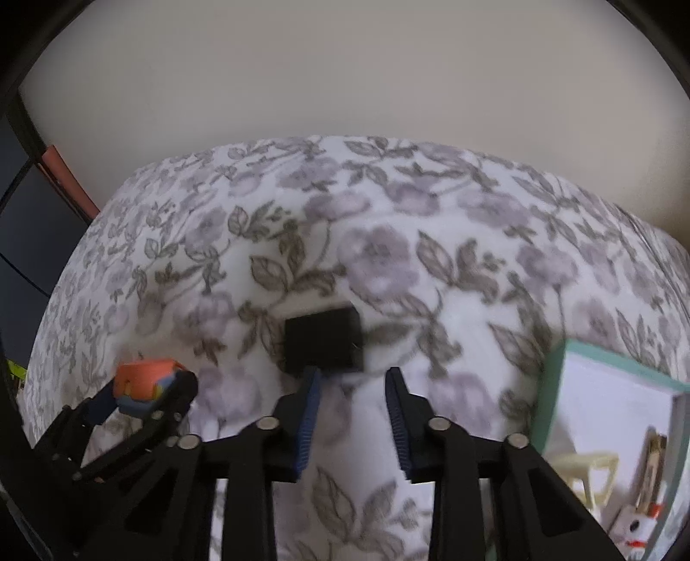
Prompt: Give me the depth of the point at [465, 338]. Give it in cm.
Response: 17.4

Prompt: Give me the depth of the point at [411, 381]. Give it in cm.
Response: 16.7

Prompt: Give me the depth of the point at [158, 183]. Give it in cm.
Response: 37.5

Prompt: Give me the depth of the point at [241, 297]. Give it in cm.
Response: 21.7

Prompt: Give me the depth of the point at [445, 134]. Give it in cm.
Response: 27.3

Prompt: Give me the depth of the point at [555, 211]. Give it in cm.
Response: 21.3

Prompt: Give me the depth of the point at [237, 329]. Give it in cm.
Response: 20.3

